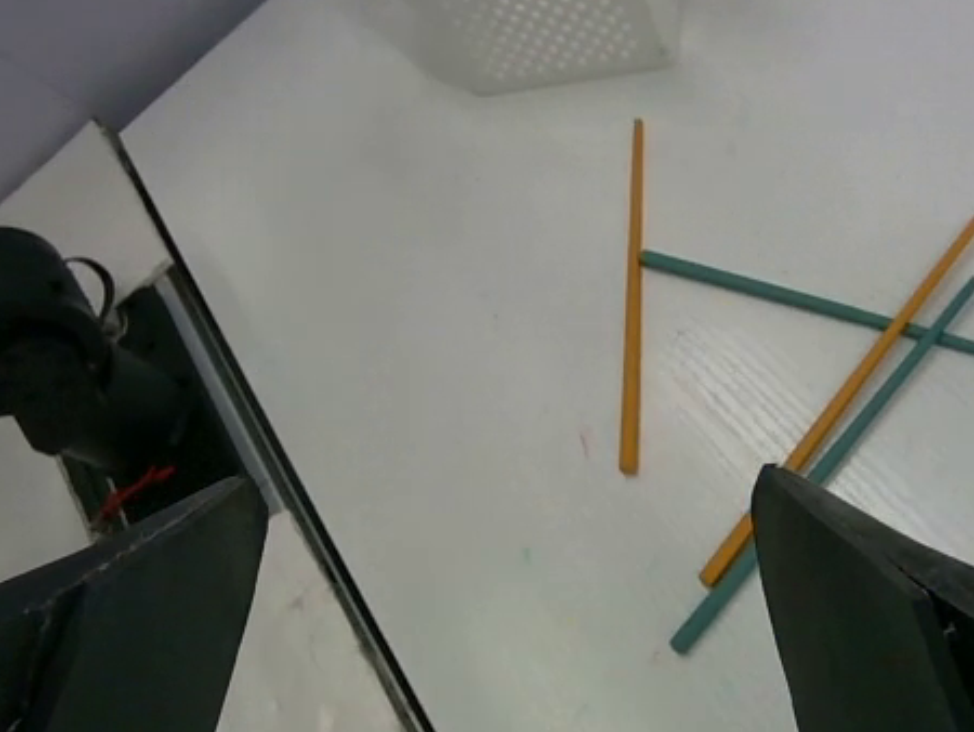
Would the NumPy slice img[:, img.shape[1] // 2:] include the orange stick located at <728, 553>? yes
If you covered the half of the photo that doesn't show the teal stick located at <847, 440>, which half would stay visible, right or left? right
